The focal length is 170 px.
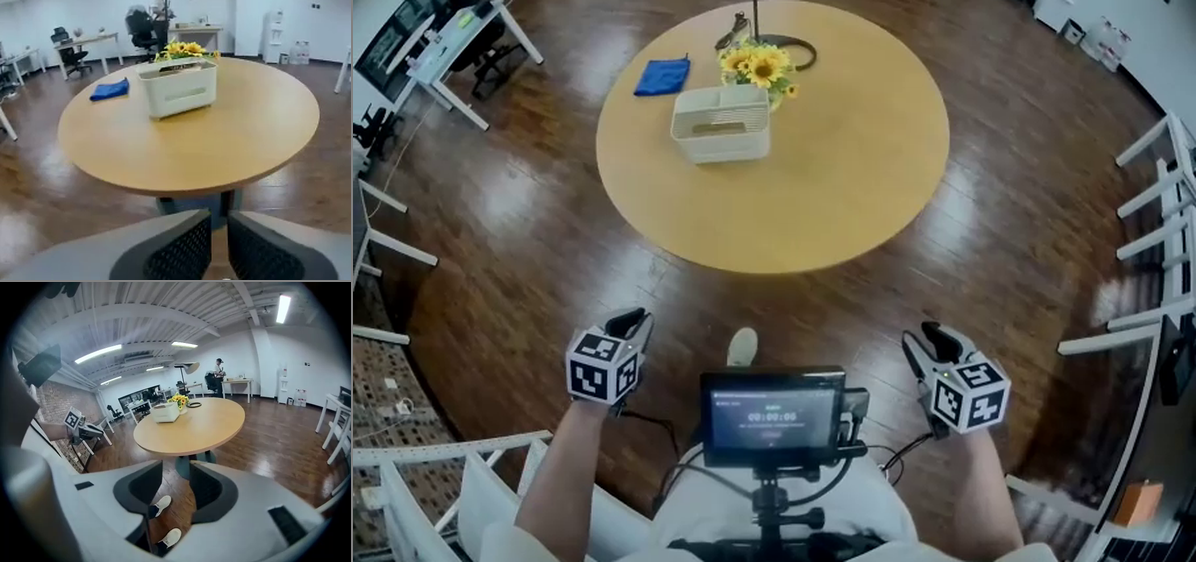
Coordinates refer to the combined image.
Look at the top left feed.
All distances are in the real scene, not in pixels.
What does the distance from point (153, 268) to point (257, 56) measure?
4.511 metres

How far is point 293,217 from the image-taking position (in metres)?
0.861

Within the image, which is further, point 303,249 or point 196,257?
point 196,257

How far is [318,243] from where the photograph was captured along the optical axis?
0.053 m

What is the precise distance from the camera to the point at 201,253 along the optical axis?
102mm

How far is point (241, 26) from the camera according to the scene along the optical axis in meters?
3.316

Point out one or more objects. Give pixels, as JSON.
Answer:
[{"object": "white box", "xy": [178, 85]}]

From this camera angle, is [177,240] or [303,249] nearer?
[303,249]

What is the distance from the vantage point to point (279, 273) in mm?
59

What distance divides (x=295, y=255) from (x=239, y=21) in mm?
4440

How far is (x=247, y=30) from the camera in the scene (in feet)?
10.947

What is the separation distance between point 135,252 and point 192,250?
38 mm

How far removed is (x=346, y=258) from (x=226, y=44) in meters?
4.496

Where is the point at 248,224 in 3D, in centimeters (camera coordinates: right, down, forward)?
(3.8, 4.9, 8.9)

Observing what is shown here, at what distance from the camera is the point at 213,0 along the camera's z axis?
324.9 cm

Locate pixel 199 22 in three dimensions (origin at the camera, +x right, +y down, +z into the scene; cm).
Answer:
(44.3, -275.7, 358.3)

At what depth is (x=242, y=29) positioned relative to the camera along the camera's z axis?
10.985 ft

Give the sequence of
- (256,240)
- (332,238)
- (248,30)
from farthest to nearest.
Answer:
1. (248,30)
2. (256,240)
3. (332,238)
